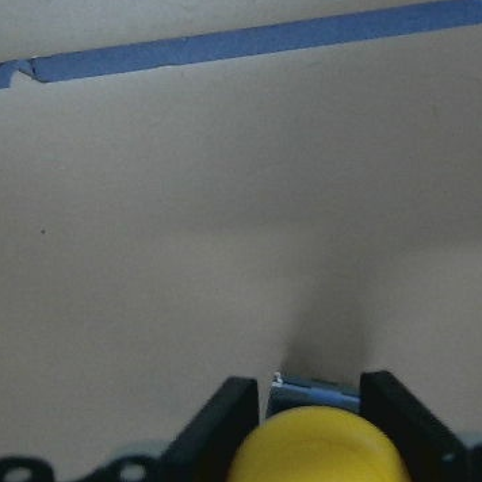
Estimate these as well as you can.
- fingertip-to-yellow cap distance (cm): 4.4
